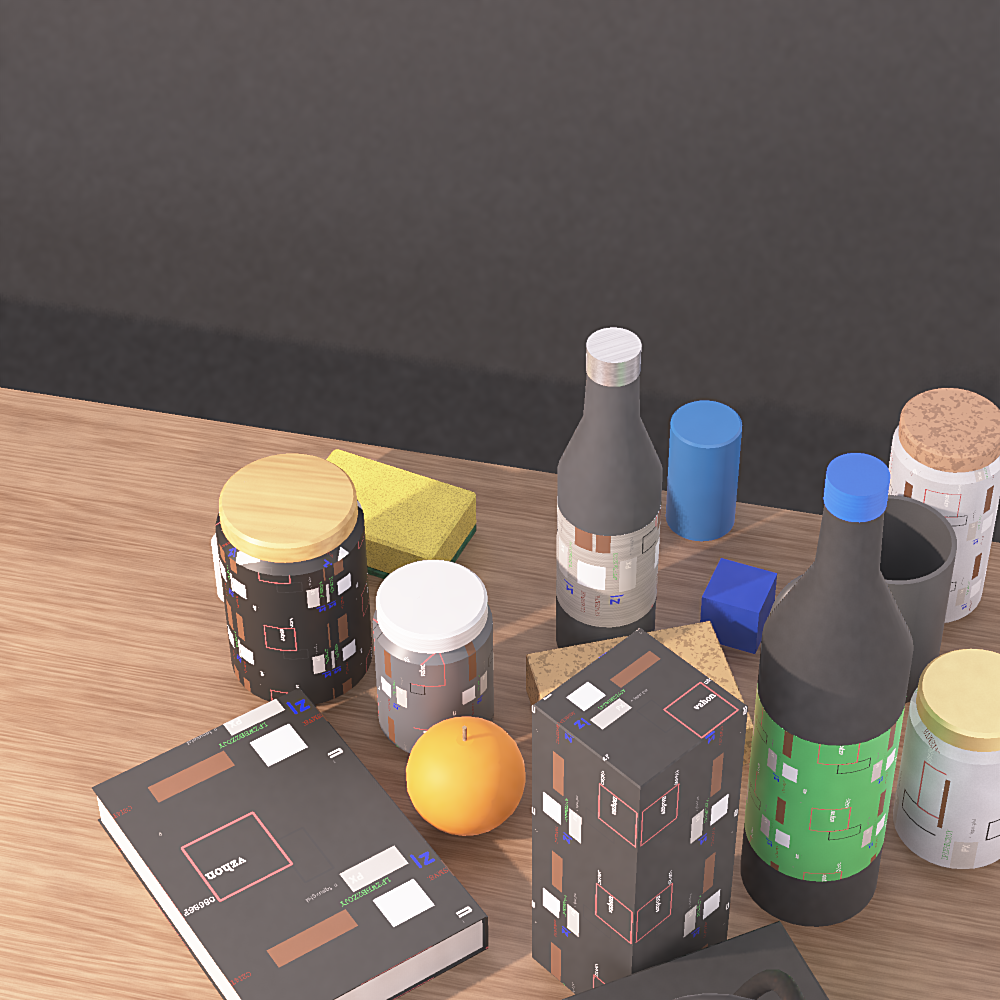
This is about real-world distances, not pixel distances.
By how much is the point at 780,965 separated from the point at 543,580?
0.363 metres

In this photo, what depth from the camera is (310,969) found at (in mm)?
1293

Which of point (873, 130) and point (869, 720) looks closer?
point (869, 720)

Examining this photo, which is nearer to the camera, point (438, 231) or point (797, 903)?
point (797, 903)

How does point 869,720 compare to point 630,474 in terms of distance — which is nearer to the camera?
point 869,720

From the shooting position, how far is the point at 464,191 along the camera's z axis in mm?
1881

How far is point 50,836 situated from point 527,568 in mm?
344

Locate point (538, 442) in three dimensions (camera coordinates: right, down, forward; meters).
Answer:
(0.032, -0.047, 2.040)

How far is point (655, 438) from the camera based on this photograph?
6.584 feet

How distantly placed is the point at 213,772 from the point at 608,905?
27.0 centimetres

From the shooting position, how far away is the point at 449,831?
1.372 m

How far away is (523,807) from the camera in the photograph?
1.408 meters

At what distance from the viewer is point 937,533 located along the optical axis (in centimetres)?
143.7

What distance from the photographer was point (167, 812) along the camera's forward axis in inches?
53.95

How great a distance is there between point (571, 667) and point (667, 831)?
0.255 meters

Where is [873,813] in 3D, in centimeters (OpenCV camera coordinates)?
(19.5, 16.4, 129.3)

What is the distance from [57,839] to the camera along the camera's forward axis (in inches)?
54.89
